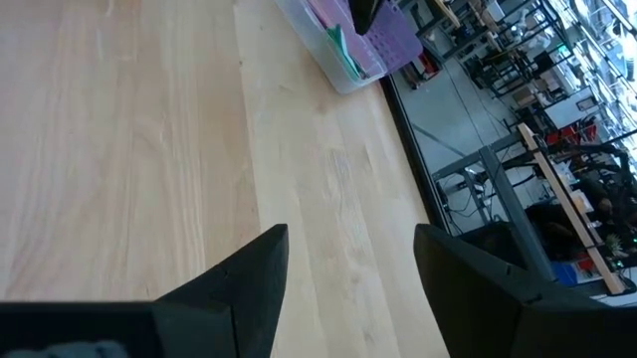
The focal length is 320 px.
- farther from camera (the surface at column 177, row 227 vs the surface at column 522, row 290): surface at column 177, row 227
- d(the surface at column 323, row 60, the surface at column 158, row 153) (m): 0.281
- the surface at column 323, row 60 rearward offset from the surface at column 158, row 153 (m): 0.212
